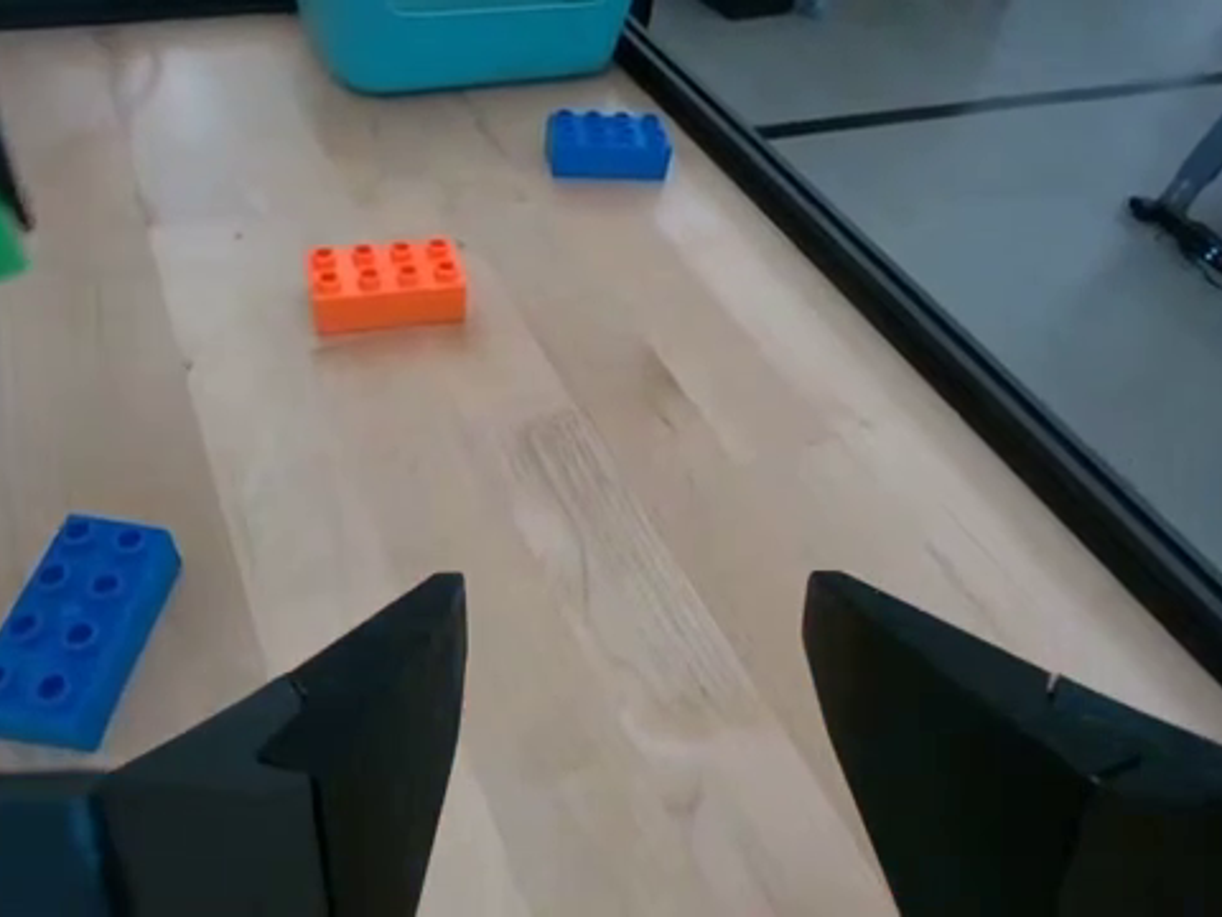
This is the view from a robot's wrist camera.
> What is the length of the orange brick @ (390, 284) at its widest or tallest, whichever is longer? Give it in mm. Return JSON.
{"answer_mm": 60}
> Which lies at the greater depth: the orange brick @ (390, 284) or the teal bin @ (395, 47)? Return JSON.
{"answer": "teal bin"}
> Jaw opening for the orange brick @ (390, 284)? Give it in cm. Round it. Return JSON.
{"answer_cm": 4}
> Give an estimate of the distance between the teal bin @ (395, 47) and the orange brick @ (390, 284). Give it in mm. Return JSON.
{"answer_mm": 178}
